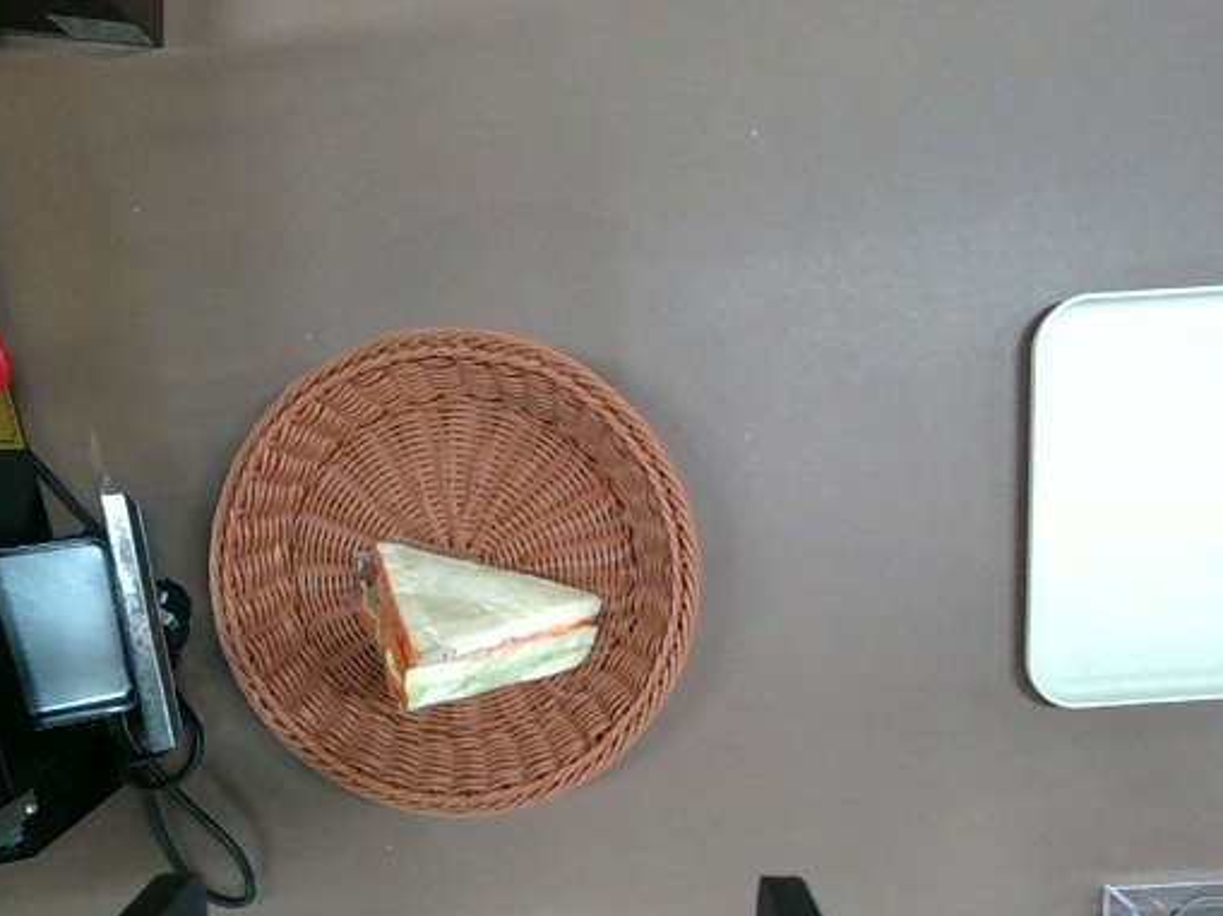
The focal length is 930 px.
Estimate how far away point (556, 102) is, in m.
0.561
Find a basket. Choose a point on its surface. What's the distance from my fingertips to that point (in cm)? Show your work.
Where the fingertips would meet: pixel (490, 888), depth: about 16.3 cm
Basket: pixel (301, 460), depth: about 57.1 cm
Forward = object depth - fingertip depth = 57.1 - 16.3 = 40.8 cm
Right of the fingertips: about -14.6 cm
Down from the fingertips: about -13.2 cm
Straight-line distance = sqrt(forward^2 + right^2 + down^2) = sqrt(40.8^2 + (-14.6)^2 + (-13.2)^2) = 45.3 cm
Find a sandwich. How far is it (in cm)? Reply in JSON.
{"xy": [481, 626], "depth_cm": 51.3}
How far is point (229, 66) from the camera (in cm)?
55.9
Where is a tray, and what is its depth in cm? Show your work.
Location: (1178, 496)
Edge pixels: (1172, 289), (1172, 700)
Size in pixels = 700 - 289 = 411 px
True size: about 26.5 cm
Distance = focal length * true size / size in pixels = 930 * 26.5 / 411 = 60.0 cm
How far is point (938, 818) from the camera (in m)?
0.636
